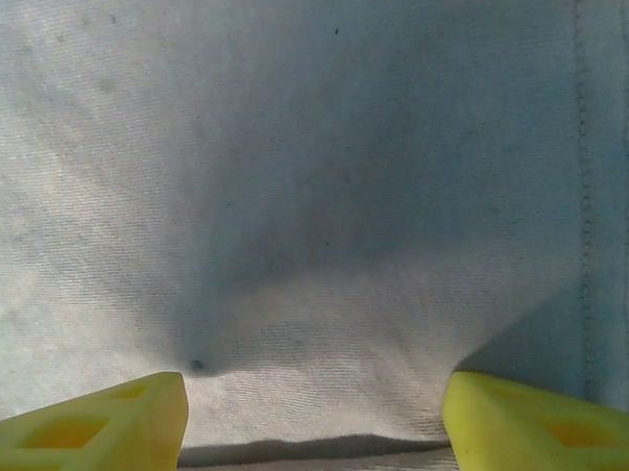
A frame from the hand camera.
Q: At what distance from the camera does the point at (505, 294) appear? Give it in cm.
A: 8.3 centimeters or so.
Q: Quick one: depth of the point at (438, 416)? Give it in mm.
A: Approximately 93 millimeters.
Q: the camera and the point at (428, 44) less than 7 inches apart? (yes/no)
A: yes
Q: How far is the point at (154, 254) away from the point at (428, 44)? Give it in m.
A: Best guess: 0.075 meters.
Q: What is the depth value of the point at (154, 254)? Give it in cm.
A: That's 9.8 centimeters.
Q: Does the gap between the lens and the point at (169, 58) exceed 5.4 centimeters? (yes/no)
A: yes
